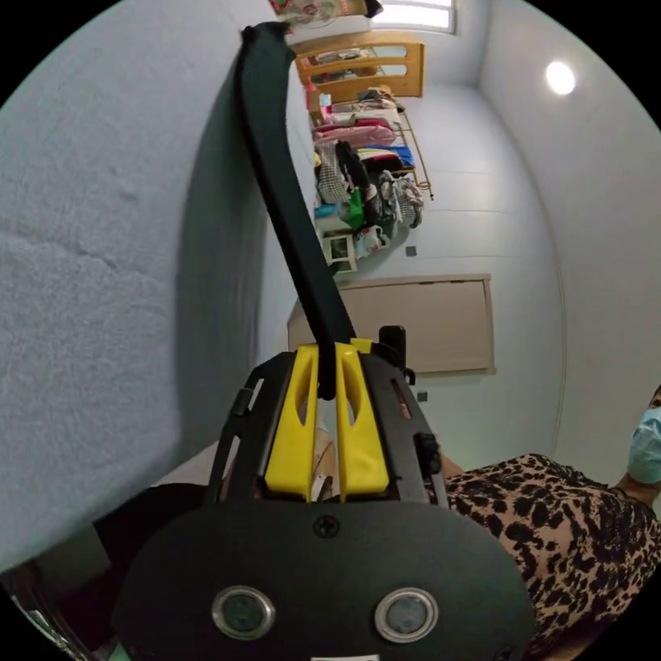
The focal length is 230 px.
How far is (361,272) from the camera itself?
230.1 cm

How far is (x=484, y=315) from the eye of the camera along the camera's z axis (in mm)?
1975

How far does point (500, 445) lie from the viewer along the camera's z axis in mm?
1859

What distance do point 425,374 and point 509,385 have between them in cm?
95.9

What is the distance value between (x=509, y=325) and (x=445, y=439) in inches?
53.73

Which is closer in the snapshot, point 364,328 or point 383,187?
point 383,187

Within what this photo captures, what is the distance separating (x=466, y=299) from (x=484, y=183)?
4.843 ft

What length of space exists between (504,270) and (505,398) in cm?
132.8

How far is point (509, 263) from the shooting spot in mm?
1920

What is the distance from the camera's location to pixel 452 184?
2055mm

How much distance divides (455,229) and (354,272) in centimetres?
119.5

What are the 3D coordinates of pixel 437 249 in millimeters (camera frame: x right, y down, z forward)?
(1097, -844, 2123)

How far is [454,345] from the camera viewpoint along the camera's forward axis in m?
2.04

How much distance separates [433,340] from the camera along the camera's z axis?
6.878 feet

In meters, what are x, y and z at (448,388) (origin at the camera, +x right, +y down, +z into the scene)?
(1.185, 0.560, 2.034)

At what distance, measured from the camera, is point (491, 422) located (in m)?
1.90

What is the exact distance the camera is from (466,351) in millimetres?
2009

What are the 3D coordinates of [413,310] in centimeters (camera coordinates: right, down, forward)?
(81.8, -20.2, 215.6)

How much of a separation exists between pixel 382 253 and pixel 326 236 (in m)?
0.61
